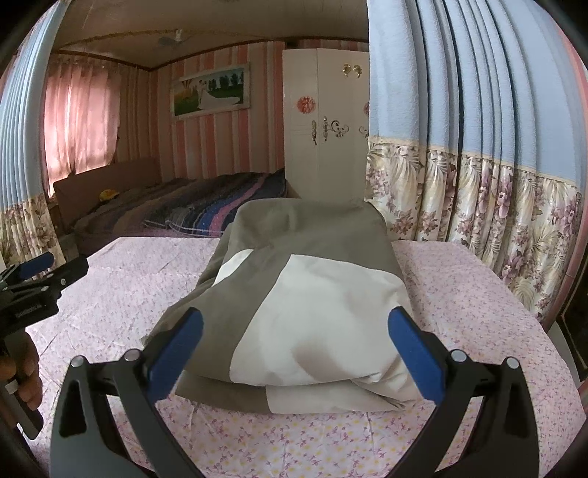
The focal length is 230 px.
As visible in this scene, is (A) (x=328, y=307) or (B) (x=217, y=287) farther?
(B) (x=217, y=287)

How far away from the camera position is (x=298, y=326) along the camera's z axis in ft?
0.559

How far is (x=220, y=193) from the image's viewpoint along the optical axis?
1944mm

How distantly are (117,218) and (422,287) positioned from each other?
2.105m

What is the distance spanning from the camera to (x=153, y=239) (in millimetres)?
551

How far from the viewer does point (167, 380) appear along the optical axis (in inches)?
2.49

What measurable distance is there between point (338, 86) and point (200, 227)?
211.2 cm

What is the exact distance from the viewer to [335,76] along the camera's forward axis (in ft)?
6.654

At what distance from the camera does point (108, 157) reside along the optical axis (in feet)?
6.855

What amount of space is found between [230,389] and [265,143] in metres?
3.194

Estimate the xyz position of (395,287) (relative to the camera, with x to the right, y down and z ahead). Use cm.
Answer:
(10.9, 5.0, 22.3)

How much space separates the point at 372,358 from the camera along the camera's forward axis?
0.463 feet

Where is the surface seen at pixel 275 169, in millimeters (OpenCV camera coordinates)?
(-263, -1020, 3107)

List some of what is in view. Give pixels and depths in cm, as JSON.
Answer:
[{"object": "folded grey-and-white garment", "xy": [312, 294], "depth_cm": 20.2}, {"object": "pink floral tablecloth", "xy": [459, 294], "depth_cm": 29.3}]

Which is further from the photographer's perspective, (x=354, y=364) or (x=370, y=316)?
(x=370, y=316)

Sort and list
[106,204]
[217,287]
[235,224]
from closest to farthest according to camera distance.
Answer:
[217,287] < [235,224] < [106,204]

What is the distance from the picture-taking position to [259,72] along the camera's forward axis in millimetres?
2499

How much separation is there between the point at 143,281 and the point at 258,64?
10.873 feet
